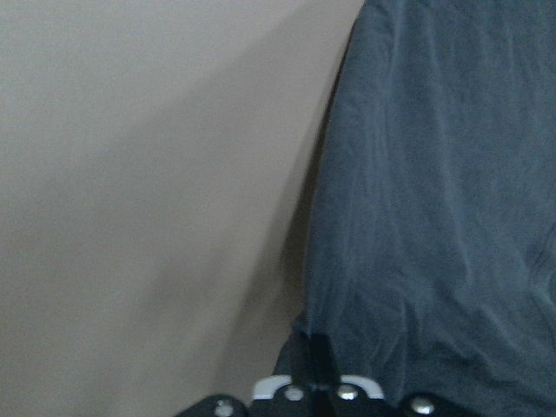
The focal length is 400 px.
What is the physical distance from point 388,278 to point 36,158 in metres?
0.166

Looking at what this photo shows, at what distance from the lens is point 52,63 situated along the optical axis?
0.144 m

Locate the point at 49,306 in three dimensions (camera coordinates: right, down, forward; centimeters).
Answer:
(-8.4, 3.5, 14.8)

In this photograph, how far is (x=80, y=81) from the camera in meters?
0.148

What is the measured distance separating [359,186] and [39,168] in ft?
0.443

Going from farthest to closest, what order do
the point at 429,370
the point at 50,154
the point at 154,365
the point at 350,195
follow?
the point at 429,370, the point at 350,195, the point at 154,365, the point at 50,154

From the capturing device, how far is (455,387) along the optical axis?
0.229m

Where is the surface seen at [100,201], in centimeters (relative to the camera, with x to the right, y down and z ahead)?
(-6.8, -0.3, 15.4)

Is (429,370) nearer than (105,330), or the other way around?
(105,330)

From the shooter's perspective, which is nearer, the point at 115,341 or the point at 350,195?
the point at 115,341

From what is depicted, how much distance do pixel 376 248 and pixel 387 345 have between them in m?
0.048

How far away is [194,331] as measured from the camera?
175 millimetres

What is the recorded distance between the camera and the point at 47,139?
5.66 inches

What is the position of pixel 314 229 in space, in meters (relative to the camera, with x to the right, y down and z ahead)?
(0.016, 0.008, 0.177)

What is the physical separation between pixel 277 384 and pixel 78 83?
0.125m

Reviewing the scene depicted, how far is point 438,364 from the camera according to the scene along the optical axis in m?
0.225

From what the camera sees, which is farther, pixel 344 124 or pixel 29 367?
pixel 344 124

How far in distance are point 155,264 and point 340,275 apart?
0.265ft

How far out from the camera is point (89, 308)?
0.508ft

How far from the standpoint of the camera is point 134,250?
6.38 inches

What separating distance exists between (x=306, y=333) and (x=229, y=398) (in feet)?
0.181

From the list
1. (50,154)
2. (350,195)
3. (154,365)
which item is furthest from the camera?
(350,195)

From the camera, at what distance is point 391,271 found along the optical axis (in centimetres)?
21.1
